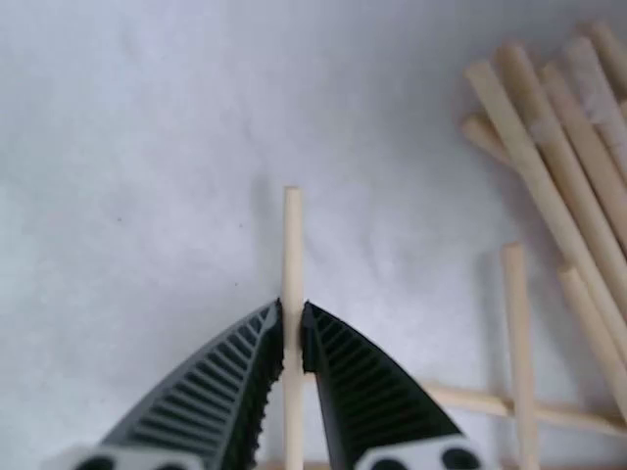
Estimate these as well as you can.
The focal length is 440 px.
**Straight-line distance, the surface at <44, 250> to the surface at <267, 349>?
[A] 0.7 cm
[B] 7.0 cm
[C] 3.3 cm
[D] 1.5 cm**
B

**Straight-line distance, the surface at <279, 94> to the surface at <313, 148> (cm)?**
1.5 cm

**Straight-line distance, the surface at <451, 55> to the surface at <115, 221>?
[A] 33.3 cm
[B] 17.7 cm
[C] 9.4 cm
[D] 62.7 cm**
C

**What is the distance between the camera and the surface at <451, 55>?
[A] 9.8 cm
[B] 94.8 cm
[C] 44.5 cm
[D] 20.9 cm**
A

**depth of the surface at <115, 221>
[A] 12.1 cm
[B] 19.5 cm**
A

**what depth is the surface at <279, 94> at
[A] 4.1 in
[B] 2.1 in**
A

